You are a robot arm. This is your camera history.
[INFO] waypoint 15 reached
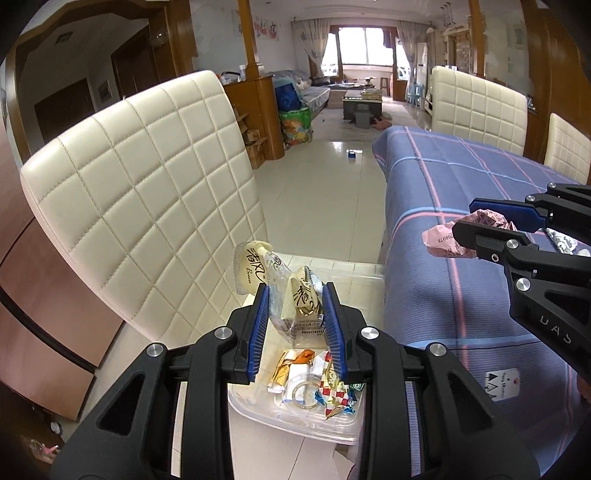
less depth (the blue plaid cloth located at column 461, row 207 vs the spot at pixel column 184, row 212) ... blue plaid cloth located at column 461, row 207
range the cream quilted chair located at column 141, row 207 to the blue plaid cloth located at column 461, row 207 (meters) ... 0.429
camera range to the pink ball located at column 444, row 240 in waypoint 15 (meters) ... 0.130
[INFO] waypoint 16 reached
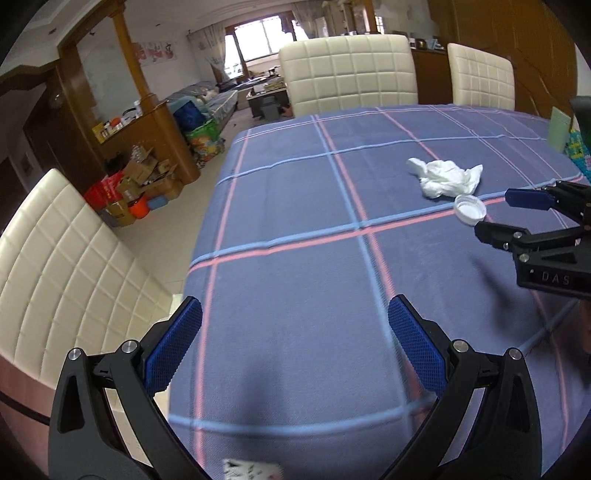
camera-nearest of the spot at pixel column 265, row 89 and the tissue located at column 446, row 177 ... tissue located at column 446, row 177
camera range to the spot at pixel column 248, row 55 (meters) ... 4.168
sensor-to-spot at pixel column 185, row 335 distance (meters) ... 0.088
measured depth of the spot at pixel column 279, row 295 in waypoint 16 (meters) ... 0.188
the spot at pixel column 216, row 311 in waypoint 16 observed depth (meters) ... 0.188
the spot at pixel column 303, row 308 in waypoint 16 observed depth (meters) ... 0.175
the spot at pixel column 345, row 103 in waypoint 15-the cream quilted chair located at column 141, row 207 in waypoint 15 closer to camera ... cream quilted chair located at column 141, row 207 in waypoint 15
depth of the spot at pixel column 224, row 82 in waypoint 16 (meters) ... 4.473
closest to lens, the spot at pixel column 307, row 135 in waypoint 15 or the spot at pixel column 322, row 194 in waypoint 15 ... spot at pixel column 322, row 194 in waypoint 15
